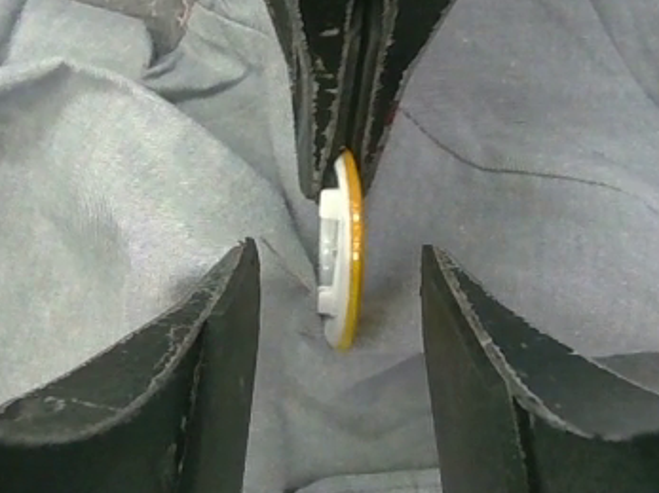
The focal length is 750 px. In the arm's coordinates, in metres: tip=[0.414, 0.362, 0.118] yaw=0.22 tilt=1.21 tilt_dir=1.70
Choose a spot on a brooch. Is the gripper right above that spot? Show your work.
Brooch: at (346, 253)
Where the gripper would land: (340, 275)
Error right in the picture ≈ 0.001 m
Error up in the picture ≈ 0.004 m
Picture right, in the arm's axes = (cos(yaw), sin(yaw)) = (cos(0.22), sin(0.22)) = (0.976, 0.218)
Picture up, in the arm's axes = (-sin(yaw), cos(yaw)) = (-0.218, 0.976)
Move = error right × picture right + error up × picture up = 0.001 × (0.976, 0.218) + 0.004 × (-0.218, 0.976) = (0.000, 0.004) m
Goal = tip + move = (0.414, 0.362) + (0.000, 0.004) = (0.414, 0.366) m
Length of the move = √(0.000² + 0.004²) = 0.004 m
Lined up (within 0.02 m)? 0.004 < 0.02, so yes
